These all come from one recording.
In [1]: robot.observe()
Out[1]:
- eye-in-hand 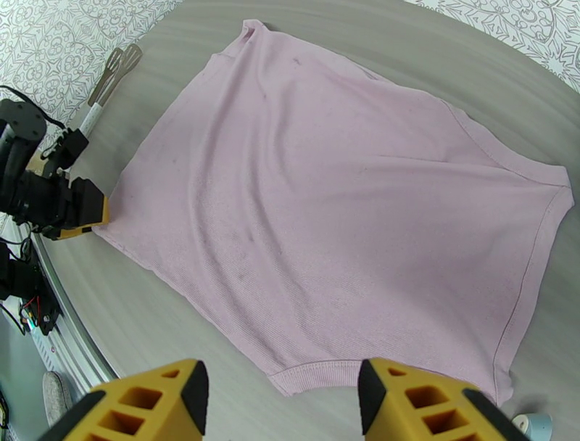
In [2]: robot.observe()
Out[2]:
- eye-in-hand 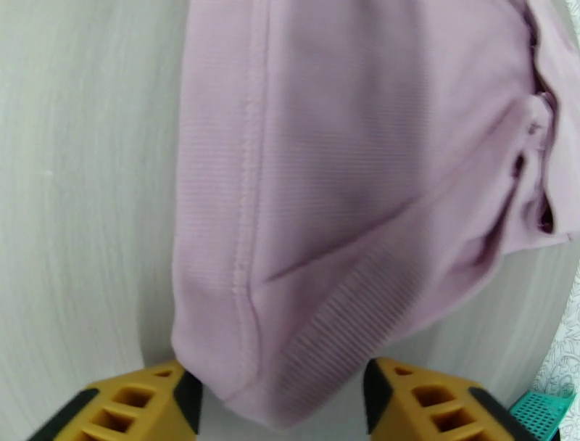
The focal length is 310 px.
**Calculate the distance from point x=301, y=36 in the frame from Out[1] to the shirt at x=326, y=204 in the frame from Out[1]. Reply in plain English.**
The direct distance between point x=301, y=36 in the frame from Out[1] and the shirt at x=326, y=204 in the frame from Out[1] works out to 274mm.

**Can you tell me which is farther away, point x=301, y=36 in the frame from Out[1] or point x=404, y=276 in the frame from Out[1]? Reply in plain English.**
Checking point x=301, y=36 in the frame from Out[1] against point x=404, y=276 in the frame from Out[1], the farther from the camera turns out to be point x=301, y=36 in the frame from Out[1].

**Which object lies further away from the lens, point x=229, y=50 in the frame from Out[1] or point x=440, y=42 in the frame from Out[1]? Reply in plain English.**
Of point x=229, y=50 in the frame from Out[1] and point x=440, y=42 in the frame from Out[1], the one farther from the camera is point x=229, y=50 in the frame from Out[1].

